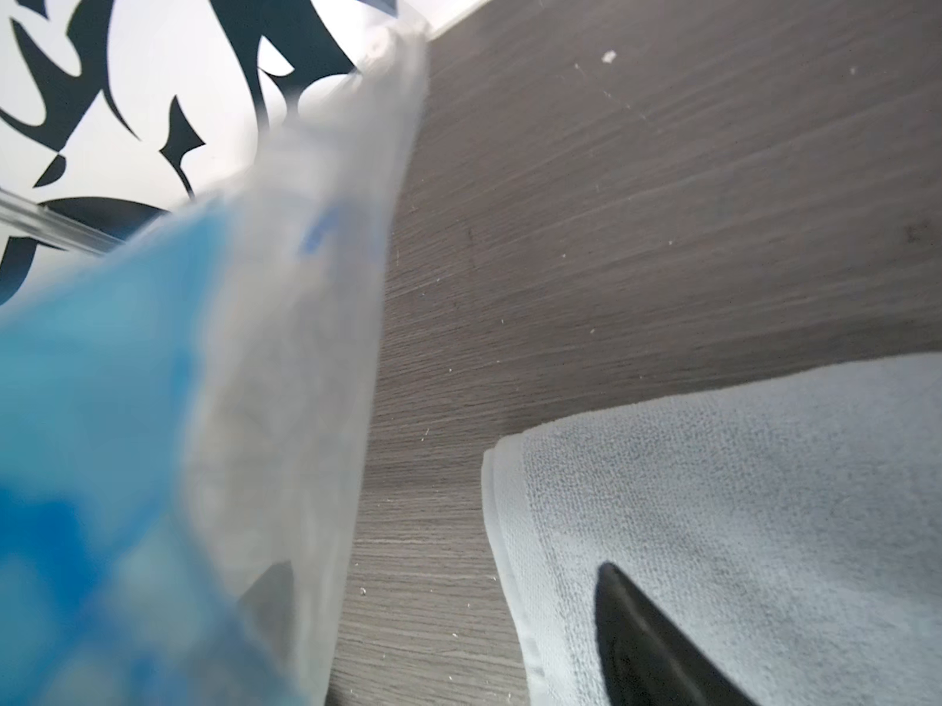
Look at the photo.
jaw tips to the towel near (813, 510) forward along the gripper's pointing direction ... 3.3 cm.
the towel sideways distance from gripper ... Right by 11.9 cm.
